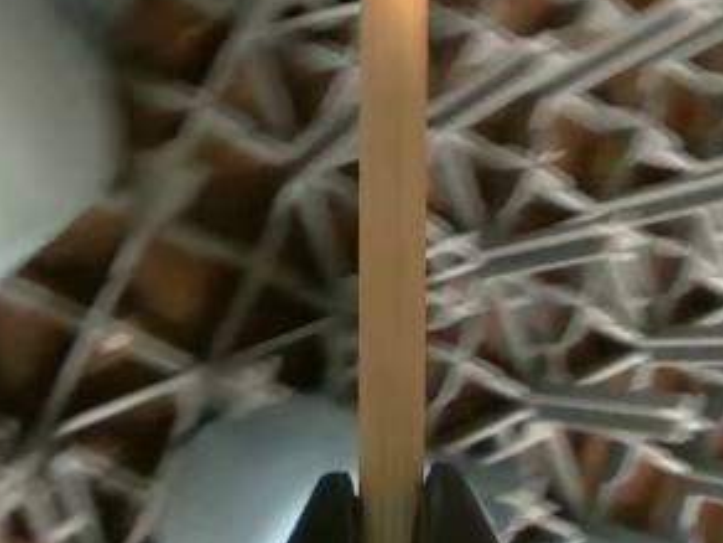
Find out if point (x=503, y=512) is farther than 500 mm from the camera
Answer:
no
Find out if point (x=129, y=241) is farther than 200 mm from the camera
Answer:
yes
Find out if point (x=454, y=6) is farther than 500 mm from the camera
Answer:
no
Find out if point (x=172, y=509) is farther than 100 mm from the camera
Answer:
yes
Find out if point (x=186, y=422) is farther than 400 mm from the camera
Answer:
no
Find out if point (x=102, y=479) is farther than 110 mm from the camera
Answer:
yes
